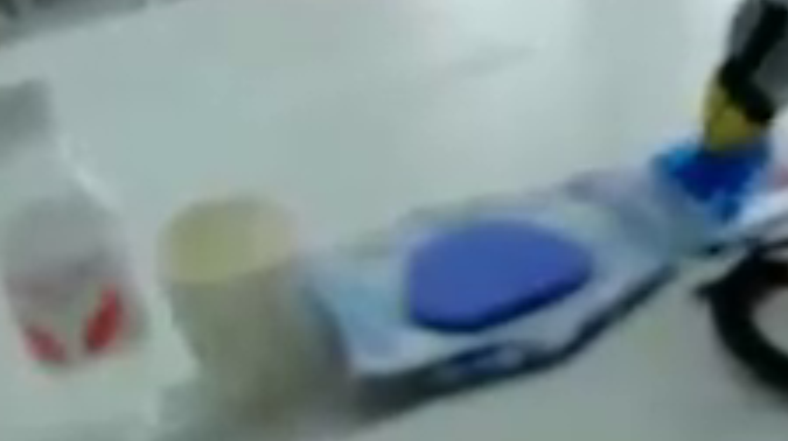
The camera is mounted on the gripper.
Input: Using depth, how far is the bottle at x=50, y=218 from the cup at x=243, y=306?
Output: 8.8 cm
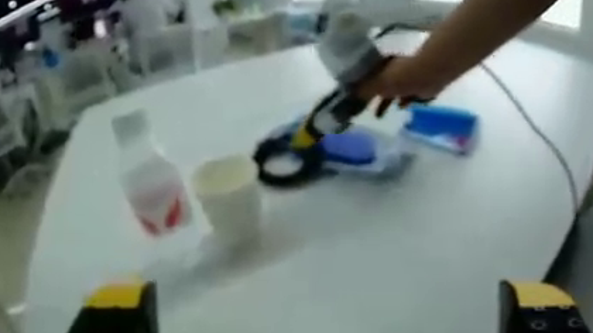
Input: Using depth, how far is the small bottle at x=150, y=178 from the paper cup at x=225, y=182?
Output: 8.5 cm
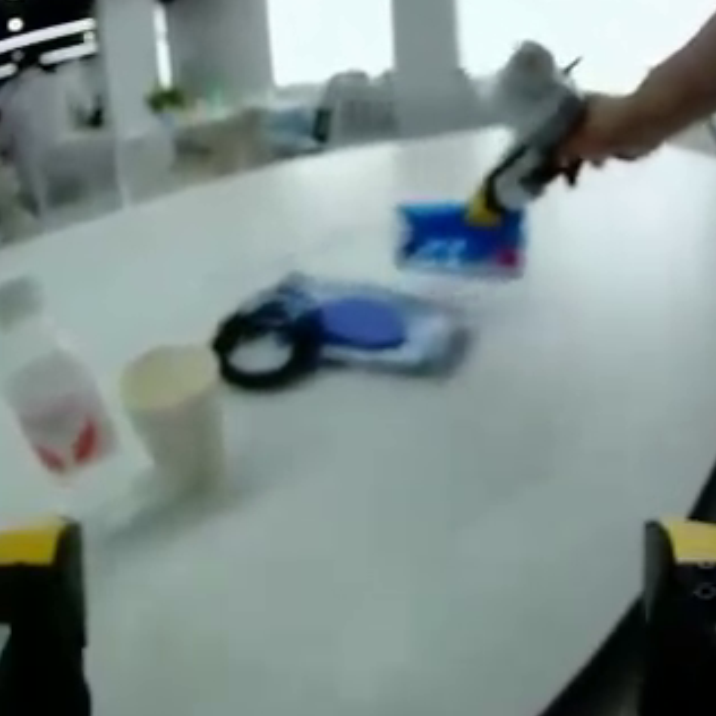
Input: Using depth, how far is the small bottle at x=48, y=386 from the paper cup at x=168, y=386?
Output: 8.4 cm
